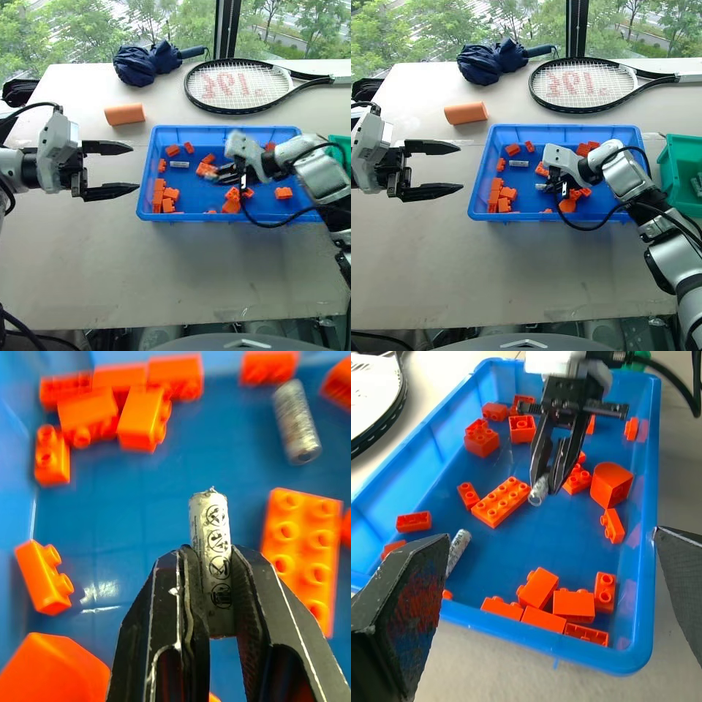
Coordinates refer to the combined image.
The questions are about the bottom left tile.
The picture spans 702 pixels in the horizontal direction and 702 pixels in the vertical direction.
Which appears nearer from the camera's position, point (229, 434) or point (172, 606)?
point (172, 606)

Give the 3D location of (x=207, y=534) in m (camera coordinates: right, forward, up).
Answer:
(0.010, 0.088, -0.002)

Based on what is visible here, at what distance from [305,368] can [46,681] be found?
0.694 ft

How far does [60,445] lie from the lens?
15.4 cm

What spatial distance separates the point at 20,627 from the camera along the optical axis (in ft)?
0.400

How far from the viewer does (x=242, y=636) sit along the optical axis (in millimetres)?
72

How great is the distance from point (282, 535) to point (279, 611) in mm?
68

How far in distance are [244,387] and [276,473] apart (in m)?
0.064

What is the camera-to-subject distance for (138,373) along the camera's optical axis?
16.5cm

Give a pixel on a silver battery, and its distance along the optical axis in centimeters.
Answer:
[210,539], 8.8 centimeters

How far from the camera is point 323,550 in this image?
0.119m

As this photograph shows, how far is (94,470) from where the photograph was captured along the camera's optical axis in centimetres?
15.8

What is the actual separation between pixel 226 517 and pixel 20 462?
4.40 inches

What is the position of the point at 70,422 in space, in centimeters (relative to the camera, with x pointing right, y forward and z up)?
(-5.6, 15.4, 5.6)

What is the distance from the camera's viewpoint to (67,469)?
15.4 centimetres

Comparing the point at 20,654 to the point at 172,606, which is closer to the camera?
the point at 172,606

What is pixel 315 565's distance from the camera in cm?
11.6

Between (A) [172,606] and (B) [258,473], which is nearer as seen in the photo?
(A) [172,606]
